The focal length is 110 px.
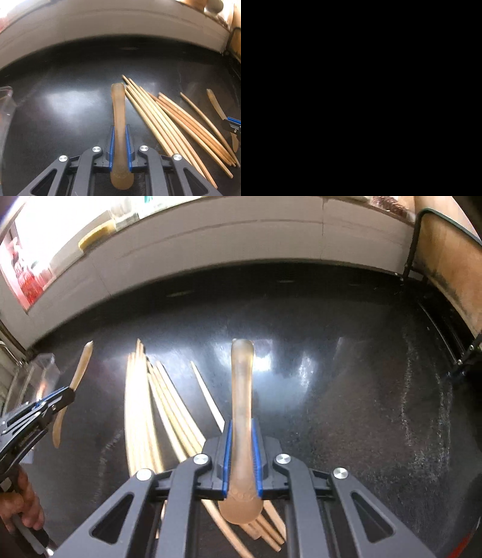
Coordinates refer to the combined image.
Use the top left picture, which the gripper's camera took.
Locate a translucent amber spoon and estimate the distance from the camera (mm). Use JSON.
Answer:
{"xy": [119, 110], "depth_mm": 139}

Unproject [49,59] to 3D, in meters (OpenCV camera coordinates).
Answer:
(-0.210, -0.116, 0.257)

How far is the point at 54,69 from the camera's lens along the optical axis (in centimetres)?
22.9

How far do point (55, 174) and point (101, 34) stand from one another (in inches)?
11.94

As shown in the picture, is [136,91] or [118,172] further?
[136,91]

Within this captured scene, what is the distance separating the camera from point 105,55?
0.849 ft

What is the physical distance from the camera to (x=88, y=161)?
0.06 metres

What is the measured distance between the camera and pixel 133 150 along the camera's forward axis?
0.259ft

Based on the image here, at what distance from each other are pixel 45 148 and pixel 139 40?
12.94 inches

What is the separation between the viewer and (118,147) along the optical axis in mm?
110

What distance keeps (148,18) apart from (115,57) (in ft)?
0.48

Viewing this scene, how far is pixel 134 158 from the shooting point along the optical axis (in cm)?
7.2

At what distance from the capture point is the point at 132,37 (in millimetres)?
261

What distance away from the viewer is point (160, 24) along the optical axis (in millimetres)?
244

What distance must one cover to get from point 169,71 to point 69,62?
25.0cm

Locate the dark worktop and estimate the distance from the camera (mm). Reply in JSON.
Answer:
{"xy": [56, 110], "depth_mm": 162}

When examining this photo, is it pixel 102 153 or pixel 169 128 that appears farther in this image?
pixel 169 128

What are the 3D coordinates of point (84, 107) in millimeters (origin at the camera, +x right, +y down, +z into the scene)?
(-58, 15, 168)

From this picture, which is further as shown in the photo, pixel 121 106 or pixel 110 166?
pixel 121 106
